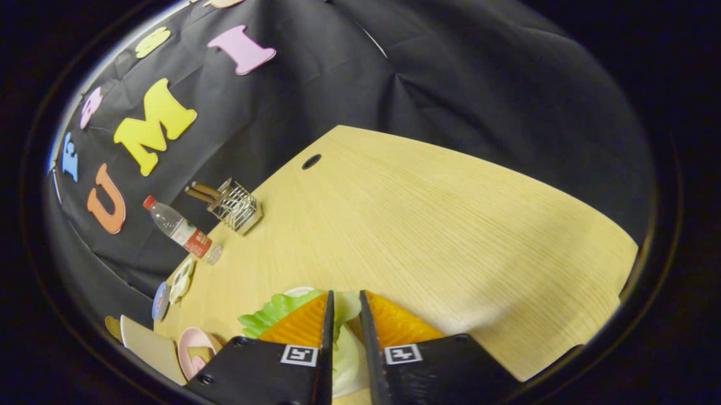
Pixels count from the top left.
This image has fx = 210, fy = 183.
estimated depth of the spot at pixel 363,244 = 21 cm.
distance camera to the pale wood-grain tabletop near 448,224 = 17 cm.
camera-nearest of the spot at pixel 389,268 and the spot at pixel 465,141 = The spot at pixel 389,268.
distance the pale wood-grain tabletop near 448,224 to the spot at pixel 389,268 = 7 cm.
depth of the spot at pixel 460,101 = 52 cm.
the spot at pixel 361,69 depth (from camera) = 65 cm.
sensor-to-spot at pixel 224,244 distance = 42 cm.
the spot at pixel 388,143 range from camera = 36 cm.
